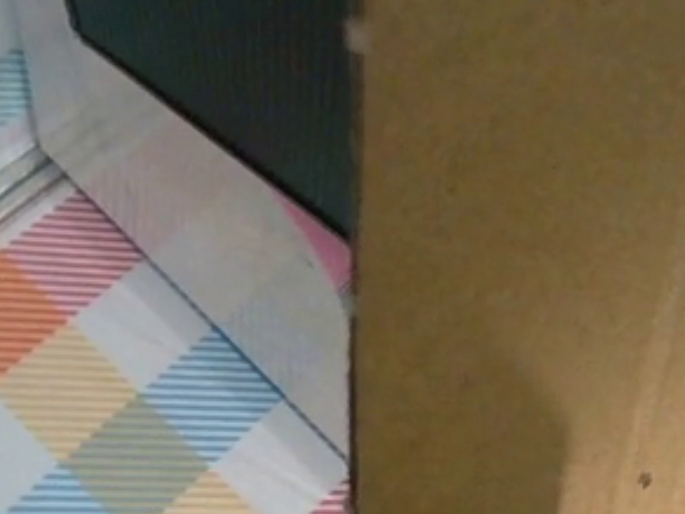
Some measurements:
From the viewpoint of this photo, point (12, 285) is 78.5cm away.
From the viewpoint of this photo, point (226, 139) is 36.2cm away.
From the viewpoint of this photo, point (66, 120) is 68.3cm away.
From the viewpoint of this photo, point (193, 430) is 77.2cm away.
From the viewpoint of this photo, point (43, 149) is 80.4cm away.
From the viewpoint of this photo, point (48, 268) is 79.7cm away.
